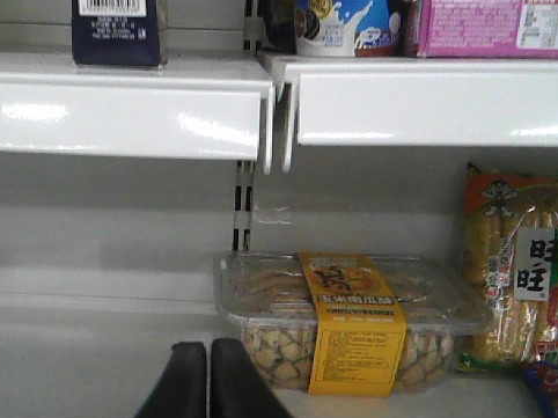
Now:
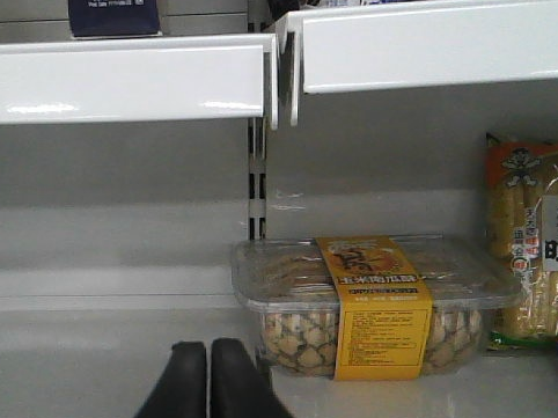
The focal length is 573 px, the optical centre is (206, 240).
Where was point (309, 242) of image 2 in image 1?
[291, 257]
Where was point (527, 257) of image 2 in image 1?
[499, 285]
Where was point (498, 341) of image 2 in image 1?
[467, 363]
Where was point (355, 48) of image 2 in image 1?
[349, 105]
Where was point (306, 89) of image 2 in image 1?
[300, 140]
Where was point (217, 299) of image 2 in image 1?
[197, 306]
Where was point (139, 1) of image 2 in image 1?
[142, 36]
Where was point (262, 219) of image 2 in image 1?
[246, 230]
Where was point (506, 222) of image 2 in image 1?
[482, 250]
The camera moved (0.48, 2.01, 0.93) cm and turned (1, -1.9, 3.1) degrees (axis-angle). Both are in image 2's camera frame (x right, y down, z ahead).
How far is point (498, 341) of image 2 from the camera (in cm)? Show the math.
In image 1: (467, 363)
Lens distortion: small
Without the rotation = (467, 363) rotated by (-1, 1.9, -3.1) degrees = (498, 360)
Shift in y = 360 - 341 = 19 px
Pixels from centre = 360 - 240 = 120 px
Depth = (focal length * move down - pixels from centre * move ahead) / shift = (573 * 2.01 - 120 * 0.93) / 19 = (1151.73 - 111.6) / 19 = 1040.13 / 19 = 54.7 cm
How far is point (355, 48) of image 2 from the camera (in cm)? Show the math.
In image 1: (349, 105)
Lens distortion: small
Without the rotation = (349, 105) rotated by (-1, 1.9, -3.1) degrees = (361, 106)
Shift in y = 106 - 48 = 58 px
Pixels from centre = 106 - 240 = -134 px
Depth = (focal length * move down - pixels from centre * move ahead) / shift = (573 * 2.01 - (-134) * 0.93) / 58 = (1151.73 - (-124.62)) / 58 = 1276.35 / 58 = 22.0 cm
